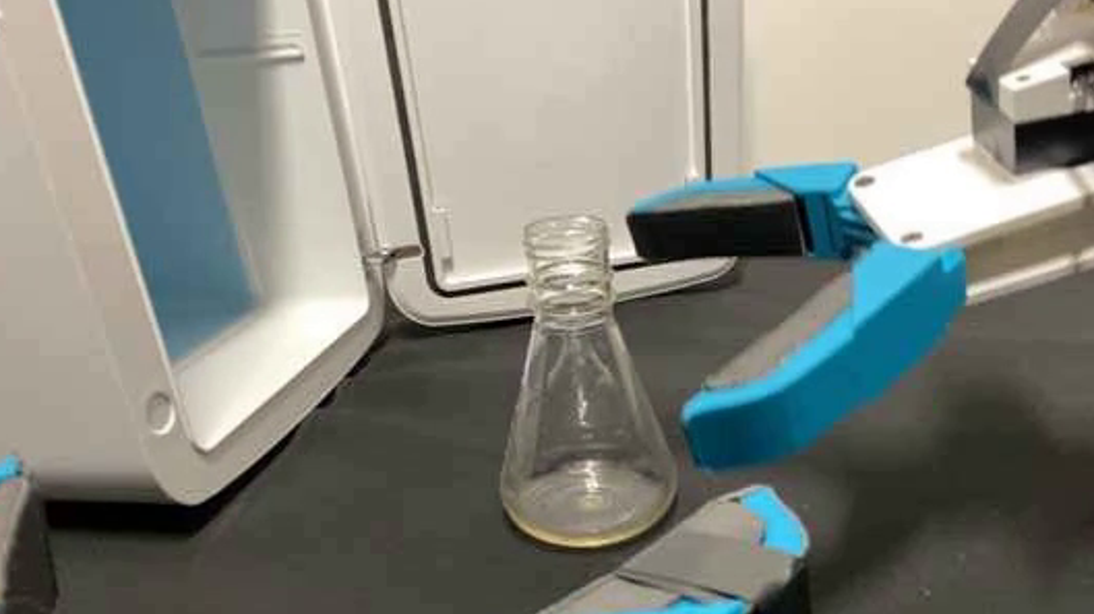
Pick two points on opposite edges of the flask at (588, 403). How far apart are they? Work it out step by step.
Physical span ≈ 13.7 cm
Endpoints: (588, 216), (588, 548)
Span in the image = 548 − 216 = 332 px
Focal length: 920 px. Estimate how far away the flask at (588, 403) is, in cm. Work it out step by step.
Depth = focal length × physical span ÷ span in the image = 920 × 13.7 ÷ 332 = 38.0 cm
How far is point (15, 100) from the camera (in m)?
0.334
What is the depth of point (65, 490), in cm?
41.7
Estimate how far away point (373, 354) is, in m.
0.627
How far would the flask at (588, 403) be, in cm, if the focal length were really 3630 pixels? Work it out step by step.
Depth = focal length × physical span ÷ span in the image = 3630 × 13.7 ÷ 332 = 149.8 cm
